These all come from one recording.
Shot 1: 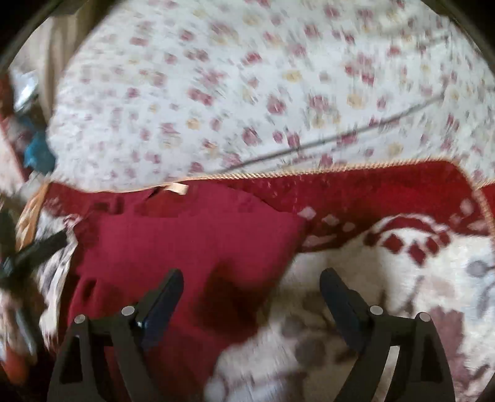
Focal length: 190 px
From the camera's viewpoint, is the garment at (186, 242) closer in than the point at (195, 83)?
Yes
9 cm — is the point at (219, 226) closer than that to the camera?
No
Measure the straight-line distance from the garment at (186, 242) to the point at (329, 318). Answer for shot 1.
17.0 cm
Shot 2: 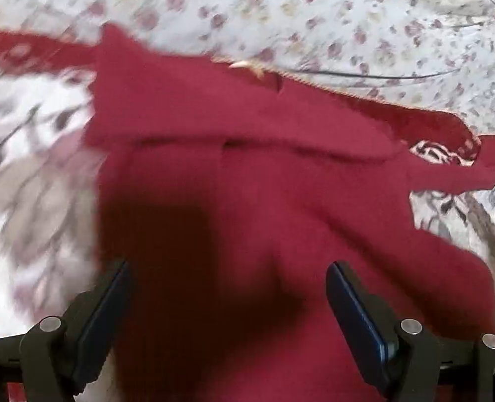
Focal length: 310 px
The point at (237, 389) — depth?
15.3 cm
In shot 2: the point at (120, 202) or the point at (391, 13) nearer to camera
The point at (120, 202)
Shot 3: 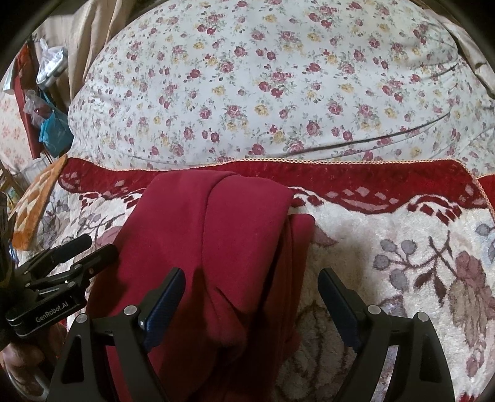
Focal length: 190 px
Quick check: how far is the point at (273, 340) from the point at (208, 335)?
4.1 cm
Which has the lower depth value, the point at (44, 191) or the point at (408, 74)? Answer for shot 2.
The point at (44, 191)
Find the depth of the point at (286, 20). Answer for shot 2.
40.4 cm
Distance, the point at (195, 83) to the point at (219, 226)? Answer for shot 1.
26.1 cm
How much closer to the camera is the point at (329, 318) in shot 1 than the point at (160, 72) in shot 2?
10.0 cm
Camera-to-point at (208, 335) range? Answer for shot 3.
9.7 cm
